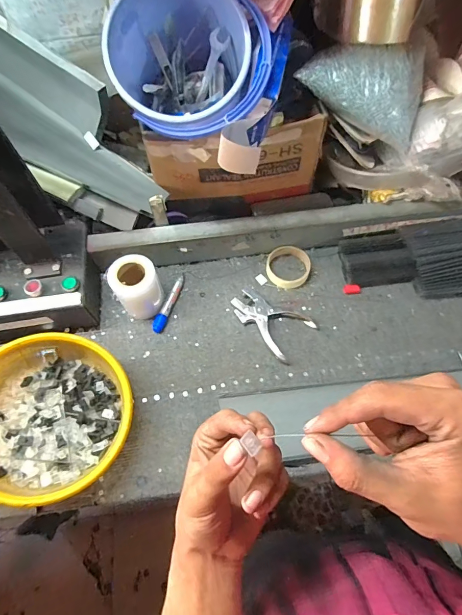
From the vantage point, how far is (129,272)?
63.9 cm

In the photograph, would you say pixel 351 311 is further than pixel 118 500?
Yes

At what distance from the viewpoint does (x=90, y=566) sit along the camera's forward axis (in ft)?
4.32

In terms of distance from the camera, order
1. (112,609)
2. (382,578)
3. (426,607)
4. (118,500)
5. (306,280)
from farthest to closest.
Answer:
(112,609)
(306,280)
(118,500)
(382,578)
(426,607)

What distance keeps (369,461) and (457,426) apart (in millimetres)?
54

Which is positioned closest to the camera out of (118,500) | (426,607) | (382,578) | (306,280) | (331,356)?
(426,607)

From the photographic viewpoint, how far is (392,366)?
0.66 metres

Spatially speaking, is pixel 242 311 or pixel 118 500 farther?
pixel 242 311

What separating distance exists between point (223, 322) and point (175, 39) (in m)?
0.47

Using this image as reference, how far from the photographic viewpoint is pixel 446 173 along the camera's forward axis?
0.67 m

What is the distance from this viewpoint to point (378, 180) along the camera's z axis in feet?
2.35

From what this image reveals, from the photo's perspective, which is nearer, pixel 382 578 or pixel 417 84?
pixel 382 578

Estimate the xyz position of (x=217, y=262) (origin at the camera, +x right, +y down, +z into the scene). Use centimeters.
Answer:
(-2.7, -9.3, 75.8)

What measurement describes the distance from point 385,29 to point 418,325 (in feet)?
1.66

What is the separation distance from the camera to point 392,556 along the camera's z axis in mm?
377

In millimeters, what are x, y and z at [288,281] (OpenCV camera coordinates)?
(114, -52, 728)

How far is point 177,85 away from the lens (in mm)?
628

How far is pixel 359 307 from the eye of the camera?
2.323ft

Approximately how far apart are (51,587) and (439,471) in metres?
1.57

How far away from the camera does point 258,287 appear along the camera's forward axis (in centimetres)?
73.1

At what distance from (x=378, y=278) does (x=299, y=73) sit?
0.38m

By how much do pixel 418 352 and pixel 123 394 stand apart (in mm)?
516

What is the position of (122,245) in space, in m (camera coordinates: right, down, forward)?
(-0.202, -0.117, 0.694)
